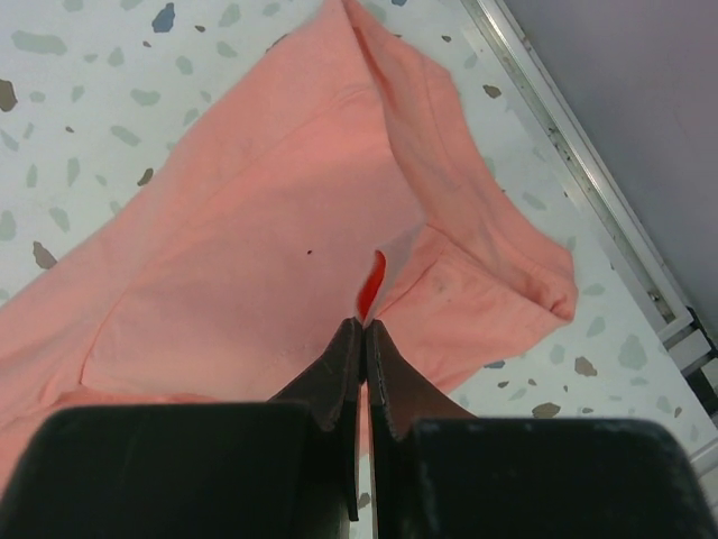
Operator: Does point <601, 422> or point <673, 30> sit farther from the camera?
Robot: point <673, 30>
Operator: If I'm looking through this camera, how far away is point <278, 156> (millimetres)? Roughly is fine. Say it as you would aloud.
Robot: two hundred seventy-six millimetres
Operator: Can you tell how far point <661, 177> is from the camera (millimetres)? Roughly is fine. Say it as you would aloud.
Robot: two hundred eighty millimetres
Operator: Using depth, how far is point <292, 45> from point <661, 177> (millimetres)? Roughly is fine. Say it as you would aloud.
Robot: two hundred forty-seven millimetres
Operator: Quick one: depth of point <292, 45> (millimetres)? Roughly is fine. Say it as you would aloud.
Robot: two hundred sixty-eight millimetres
